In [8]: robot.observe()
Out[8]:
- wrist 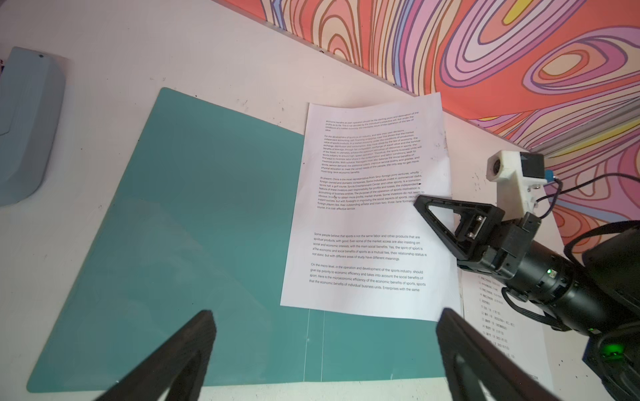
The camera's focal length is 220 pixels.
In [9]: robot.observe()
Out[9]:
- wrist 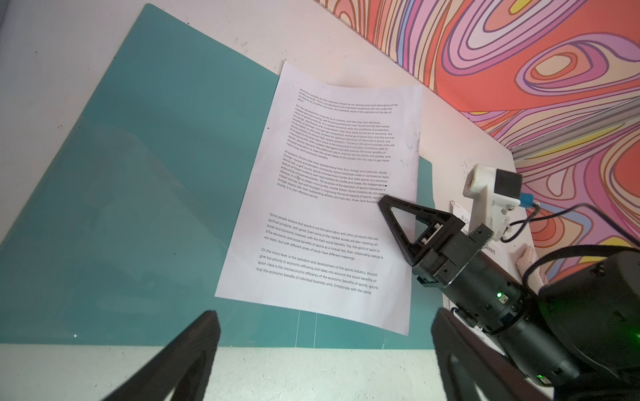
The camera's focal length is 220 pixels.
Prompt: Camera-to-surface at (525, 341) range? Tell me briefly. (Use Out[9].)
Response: The depth is 18.9 cm.

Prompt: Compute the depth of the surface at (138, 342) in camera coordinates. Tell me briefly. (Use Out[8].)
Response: Estimated at 21.0 cm.

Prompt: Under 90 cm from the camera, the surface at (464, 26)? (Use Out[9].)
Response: yep

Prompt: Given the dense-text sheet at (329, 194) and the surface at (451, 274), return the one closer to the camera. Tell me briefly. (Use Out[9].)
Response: The surface at (451, 274), it seems.

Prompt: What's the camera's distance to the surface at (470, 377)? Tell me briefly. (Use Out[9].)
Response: Close to 7.2 cm.

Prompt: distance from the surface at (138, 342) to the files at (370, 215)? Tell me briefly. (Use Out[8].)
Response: About 28.1 cm.

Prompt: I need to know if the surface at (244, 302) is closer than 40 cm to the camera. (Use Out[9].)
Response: yep

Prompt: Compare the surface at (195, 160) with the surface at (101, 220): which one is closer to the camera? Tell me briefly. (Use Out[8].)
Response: The surface at (101, 220), by the look of it.

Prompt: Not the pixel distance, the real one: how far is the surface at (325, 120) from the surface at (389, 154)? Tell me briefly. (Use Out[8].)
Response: Approximately 13.0 cm.

